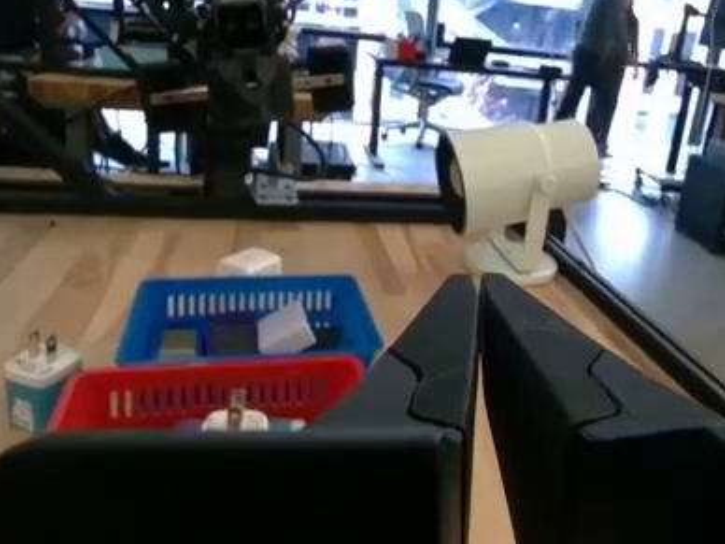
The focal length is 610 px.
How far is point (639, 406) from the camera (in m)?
0.062
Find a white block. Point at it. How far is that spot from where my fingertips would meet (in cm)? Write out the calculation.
Where the fingertips would meet: pixel (488, 305), depth ≈ 10.9 cm
White block: pixel (256, 260), depth ≈ 55.0 cm
Forward = object depth − fingertip depth = 55.0 − 10.9 = 44.1 cm
Right of the fingertips ≈ -16.7 cm
Down from the fingertips ≈ 3.5 cm
Straight-line distance = √(forward² + right² + down²) = √(44.1² + (-16.7)² + 3.5²) = 47.3 cm
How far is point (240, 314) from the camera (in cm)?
44.6
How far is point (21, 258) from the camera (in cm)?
56.4
